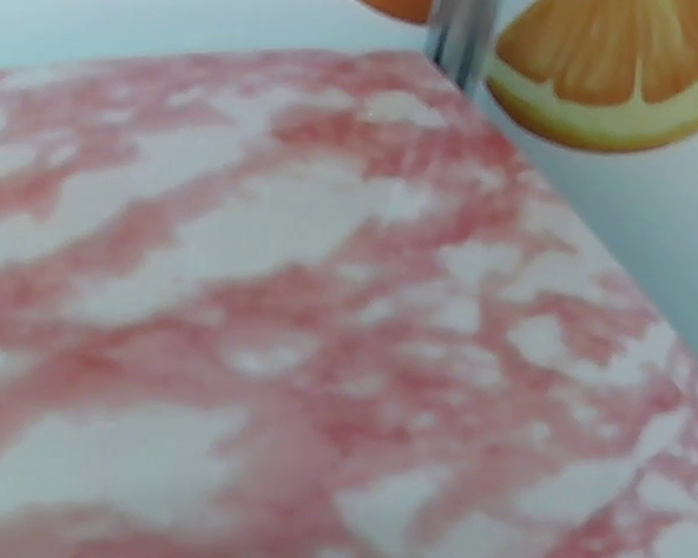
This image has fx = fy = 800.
Question: quick q: point 606,273 under 32 inches from the cam?
Answer: Yes

Question: Let me know whether point 142,197 is farther from the camera than 9 inches.
Answer: Yes

Question: How far from the camera would you say point 239,224 is?
Answer: 13.2 inches

Question: What's the camera depth reading for point 19,234?
Answer: 12.0 inches

Question: Which is the closer of the two, point 215,531 or point 596,30?
Answer: Point 215,531

